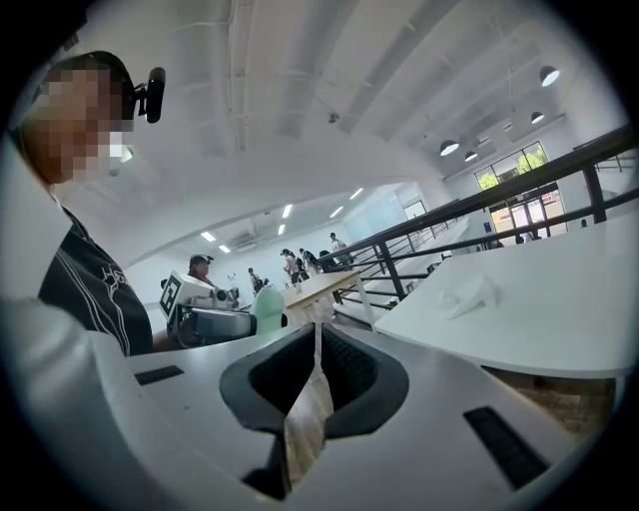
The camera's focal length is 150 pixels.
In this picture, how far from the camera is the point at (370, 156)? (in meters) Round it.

3.4 m.

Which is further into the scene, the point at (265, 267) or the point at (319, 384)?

The point at (265, 267).

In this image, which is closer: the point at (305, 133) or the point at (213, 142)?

The point at (213, 142).

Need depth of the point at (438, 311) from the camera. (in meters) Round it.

0.3 m.

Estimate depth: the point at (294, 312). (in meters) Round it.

1.3 m.

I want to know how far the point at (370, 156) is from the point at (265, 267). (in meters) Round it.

4.8 m.

